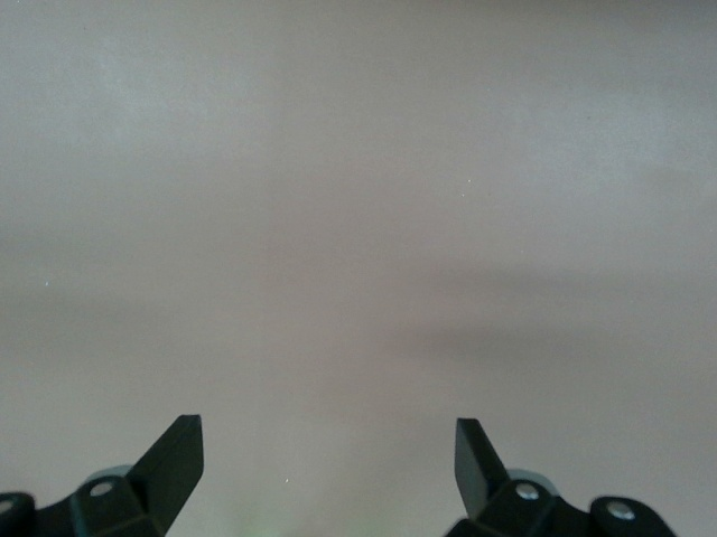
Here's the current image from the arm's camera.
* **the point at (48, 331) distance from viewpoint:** 22.2 inches.
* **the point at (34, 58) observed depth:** 19.3 inches.
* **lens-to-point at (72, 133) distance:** 20.0 inches.
